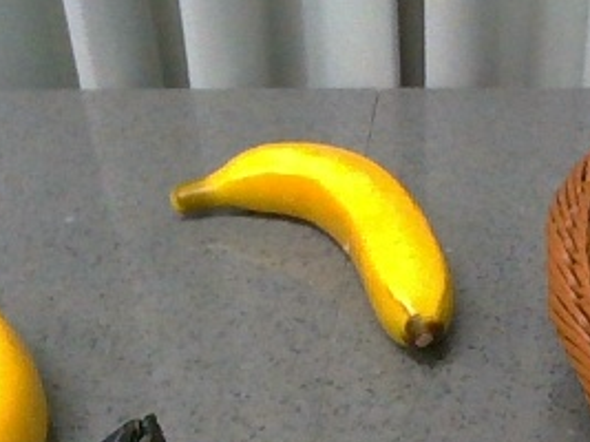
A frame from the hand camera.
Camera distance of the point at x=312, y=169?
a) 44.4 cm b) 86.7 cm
a) 44.4 cm
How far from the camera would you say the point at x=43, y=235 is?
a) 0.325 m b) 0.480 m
b) 0.480 m
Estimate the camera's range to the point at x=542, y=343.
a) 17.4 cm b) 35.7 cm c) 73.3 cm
b) 35.7 cm
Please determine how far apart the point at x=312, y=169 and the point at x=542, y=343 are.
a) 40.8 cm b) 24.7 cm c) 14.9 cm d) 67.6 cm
c) 14.9 cm
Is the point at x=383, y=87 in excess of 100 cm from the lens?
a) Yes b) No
b) No
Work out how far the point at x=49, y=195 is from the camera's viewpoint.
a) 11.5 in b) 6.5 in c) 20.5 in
c) 20.5 in
